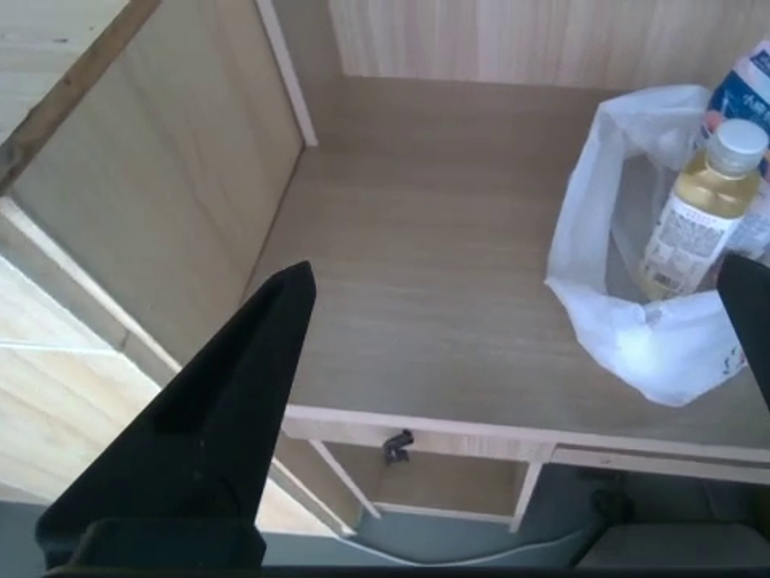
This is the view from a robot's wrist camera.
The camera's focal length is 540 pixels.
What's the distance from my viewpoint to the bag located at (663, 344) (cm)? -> Roughly 39.1 cm.
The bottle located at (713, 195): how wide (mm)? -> Roughly 59 mm.
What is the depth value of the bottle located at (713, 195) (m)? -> Roughly 0.419 m.
